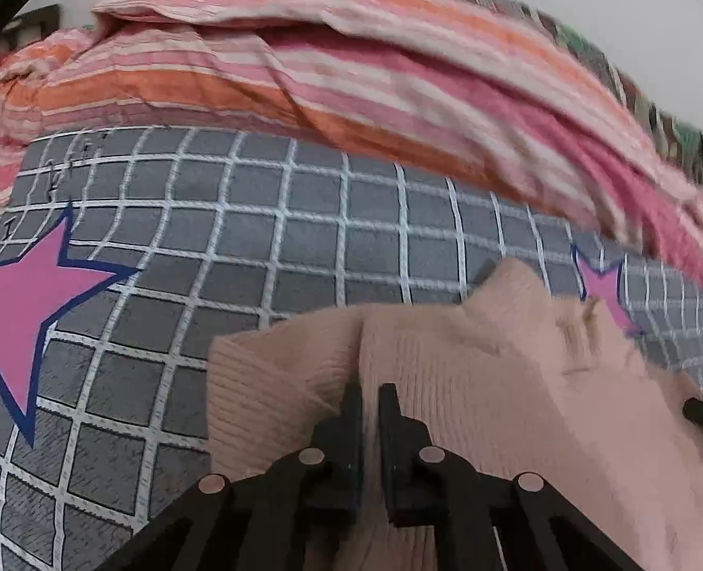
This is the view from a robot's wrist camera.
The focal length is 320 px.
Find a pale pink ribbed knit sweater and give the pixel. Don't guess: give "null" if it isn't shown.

(477, 367)

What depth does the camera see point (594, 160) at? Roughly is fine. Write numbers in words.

twenty-three centimetres

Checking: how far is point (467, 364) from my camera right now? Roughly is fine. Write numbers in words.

fourteen centimetres

